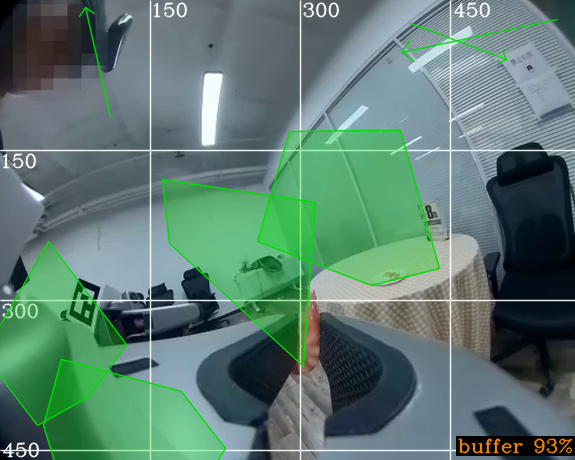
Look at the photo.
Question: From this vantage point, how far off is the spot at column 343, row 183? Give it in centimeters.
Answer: 175 centimetres

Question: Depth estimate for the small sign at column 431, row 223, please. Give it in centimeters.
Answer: 76 centimetres

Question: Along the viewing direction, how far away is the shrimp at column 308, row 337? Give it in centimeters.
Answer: 10 centimetres

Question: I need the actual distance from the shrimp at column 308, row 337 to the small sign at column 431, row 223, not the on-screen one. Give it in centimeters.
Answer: 109 centimetres

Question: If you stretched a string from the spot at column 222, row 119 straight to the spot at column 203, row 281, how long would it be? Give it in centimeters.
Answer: 289 centimetres

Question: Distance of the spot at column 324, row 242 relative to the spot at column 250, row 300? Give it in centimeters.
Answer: 168 centimetres

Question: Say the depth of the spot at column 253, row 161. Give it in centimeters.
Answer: 349 centimetres

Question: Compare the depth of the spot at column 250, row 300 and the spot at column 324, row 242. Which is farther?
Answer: the spot at column 250, row 300

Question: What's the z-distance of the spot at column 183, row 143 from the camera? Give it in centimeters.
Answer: 267 centimetres

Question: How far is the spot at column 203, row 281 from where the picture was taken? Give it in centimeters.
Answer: 265 centimetres

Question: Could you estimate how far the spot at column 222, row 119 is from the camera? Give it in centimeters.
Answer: 259 centimetres

